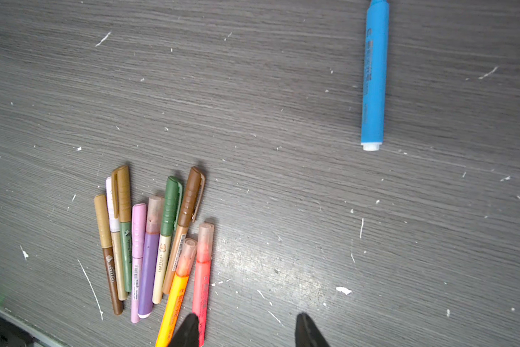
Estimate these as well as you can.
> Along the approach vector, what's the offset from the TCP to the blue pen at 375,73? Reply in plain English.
In the gripper's forward direction, the gap from the tips to the blue pen at 375,73 measures 13.6 cm.
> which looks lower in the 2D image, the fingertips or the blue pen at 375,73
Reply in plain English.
The fingertips are lower in the 2D image.
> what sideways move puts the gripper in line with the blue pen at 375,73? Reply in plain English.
The lateral offset of the blue pen at 375,73 from the gripper fingertips is 9.0 cm right.
